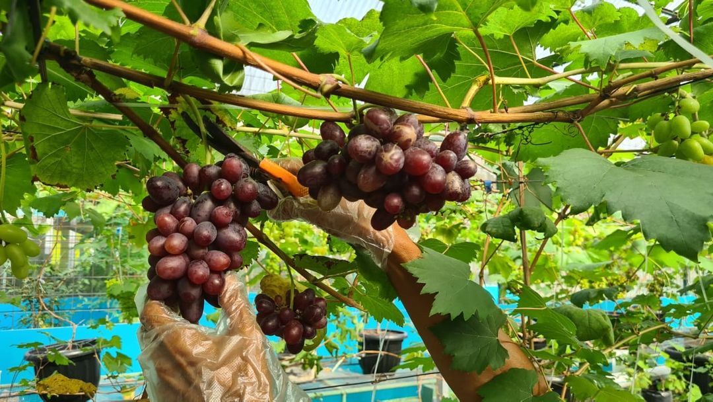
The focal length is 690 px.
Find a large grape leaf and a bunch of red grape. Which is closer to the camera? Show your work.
Large grape leaf: pixel (68, 141), depth ~ 69.1 cm
Bunch of red grape: pixel (387, 168), depth ~ 51.6 cm
Depths: 51.6 < 69.1
Answer: bunch of red grape
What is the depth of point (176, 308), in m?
0.560
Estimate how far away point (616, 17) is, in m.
0.919
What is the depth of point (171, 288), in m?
0.545
